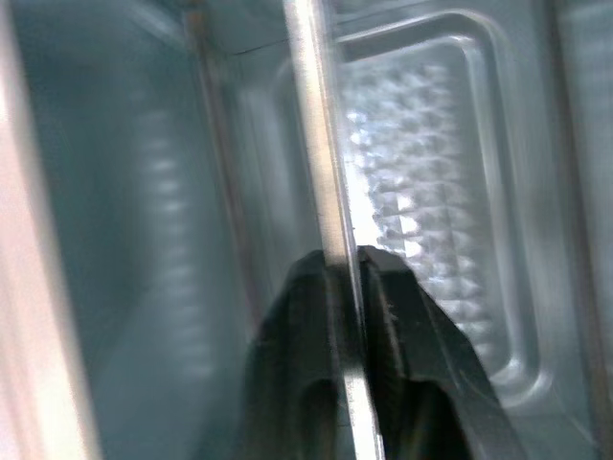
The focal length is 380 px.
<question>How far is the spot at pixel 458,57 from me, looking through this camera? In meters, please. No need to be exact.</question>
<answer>Around 0.25 m.</answer>
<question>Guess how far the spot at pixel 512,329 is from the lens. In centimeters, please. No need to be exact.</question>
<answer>Depth: 25 cm.</answer>
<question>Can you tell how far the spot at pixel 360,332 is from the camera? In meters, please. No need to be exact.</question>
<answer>Roughly 0.08 m from the viewpoint.</answer>
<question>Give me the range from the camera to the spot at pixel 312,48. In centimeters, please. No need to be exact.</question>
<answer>About 8 cm from the camera.</answer>
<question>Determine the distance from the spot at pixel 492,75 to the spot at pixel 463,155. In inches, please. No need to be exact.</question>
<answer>That's roughly 2 in.</answer>
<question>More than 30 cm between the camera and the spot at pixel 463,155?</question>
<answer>No.</answer>
